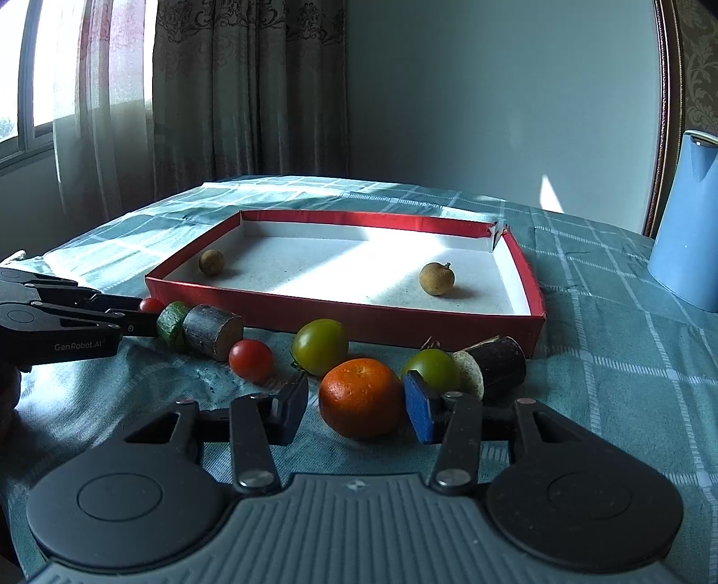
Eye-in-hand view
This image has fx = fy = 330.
Q1. Find the depth of point (465, 154). Report lengths in centimetres.
A1. 109.2cm

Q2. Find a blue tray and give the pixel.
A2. no blue tray in this image

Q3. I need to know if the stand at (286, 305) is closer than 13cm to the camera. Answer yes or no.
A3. stand not visible

Q4. Give a pixel on the red tray, and its distance along the optical axis in centimetres.
A4. (341, 317), 22.2cm

Q5. Point to an orange.
A5. (361, 398)

Q6. what is distance between point (475, 62) and point (506, 232)
Report lengths in centimetres.
A6. 97.7cm

